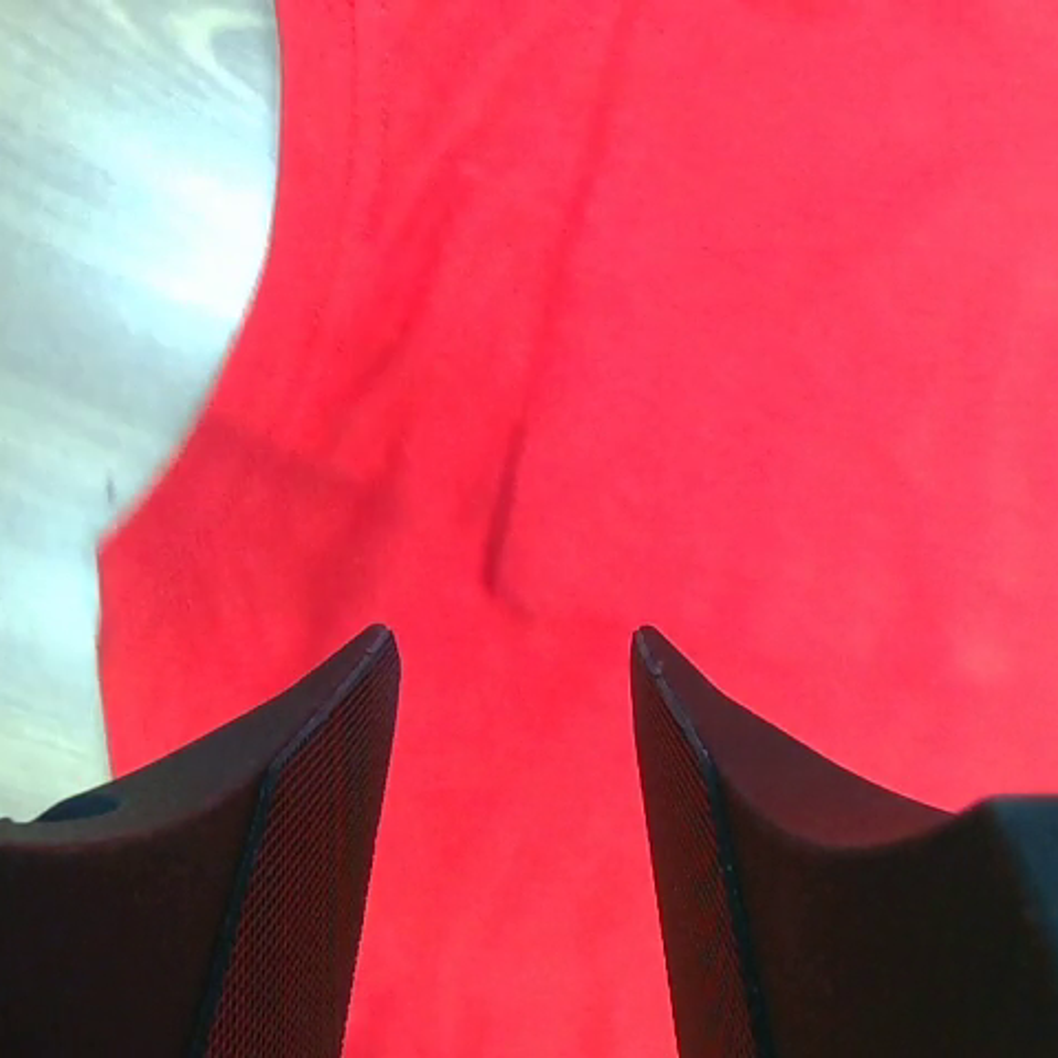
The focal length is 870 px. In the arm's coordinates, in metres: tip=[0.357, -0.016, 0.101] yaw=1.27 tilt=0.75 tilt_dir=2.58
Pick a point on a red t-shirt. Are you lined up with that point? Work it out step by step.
Red t-shirt: at (796, 336)
Going straight down, the gripper lands at: (450, 564)
Gap right in the picture ≈ 0.096 m
Gap up in the picture ≈ 0.060 m
Picture right, in the arm's axes = (cos(yaw), sin(yaw)) = (cos(1.27), sin(1.27)) = (0.296, 0.955)
Picture up, in the arm's axes = (-sin(yaw), cos(yaw)) = (-0.955, 0.296)
Move = gap right · picture right + gap up · picture up = 0.096 · (0.296, 0.955) + 0.060 · (-0.955, 0.296) = (-0.029, 0.109) m
New position = tip + move = (0.357, -0.016) + (-0.029, 0.109) = (0.328, 0.093) m
Length of the move = √((-0.029)² + 0.109²) = 0.113 m
Lined up (within 0.02 m)? 0.113 ≥ 0.02, so no
